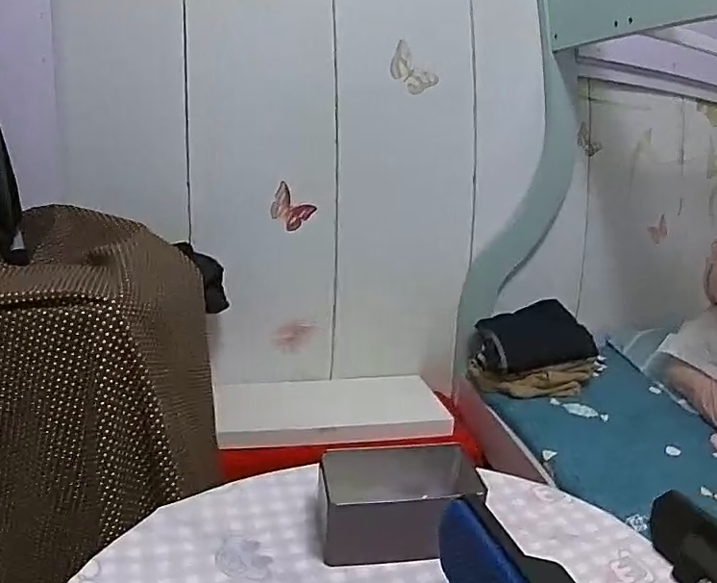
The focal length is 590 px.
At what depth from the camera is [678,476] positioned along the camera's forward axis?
1121mm

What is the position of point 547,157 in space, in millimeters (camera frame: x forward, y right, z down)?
(1666, 575, -393)

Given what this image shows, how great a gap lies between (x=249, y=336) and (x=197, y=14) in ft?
2.956

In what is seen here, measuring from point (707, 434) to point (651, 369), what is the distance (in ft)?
1.170

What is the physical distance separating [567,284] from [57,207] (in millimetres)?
1487

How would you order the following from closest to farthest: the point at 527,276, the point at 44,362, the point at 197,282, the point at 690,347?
the point at 44,362
the point at 197,282
the point at 690,347
the point at 527,276

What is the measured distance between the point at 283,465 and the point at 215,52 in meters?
1.070

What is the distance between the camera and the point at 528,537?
1.725 ft

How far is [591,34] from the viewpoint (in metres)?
1.366

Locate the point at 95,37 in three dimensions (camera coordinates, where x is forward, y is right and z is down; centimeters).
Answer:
(135.6, -65.7, -69.6)

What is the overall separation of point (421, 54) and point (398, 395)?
0.938 m

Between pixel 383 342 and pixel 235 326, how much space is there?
1.416 ft

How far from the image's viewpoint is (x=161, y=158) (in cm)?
147.4

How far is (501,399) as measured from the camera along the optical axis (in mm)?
1508

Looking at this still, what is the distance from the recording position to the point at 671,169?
5.818 feet

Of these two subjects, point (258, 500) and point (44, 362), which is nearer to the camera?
point (258, 500)

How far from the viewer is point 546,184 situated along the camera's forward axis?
1.682 metres

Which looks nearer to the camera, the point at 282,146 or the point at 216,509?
the point at 216,509

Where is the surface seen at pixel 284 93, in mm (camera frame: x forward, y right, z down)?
(1506, -176, -526)

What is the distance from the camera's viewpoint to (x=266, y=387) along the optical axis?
1.632 meters

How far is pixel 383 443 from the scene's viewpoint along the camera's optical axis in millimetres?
1427

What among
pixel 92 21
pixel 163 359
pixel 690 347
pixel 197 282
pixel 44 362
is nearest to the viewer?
pixel 44 362

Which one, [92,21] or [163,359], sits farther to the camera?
[92,21]
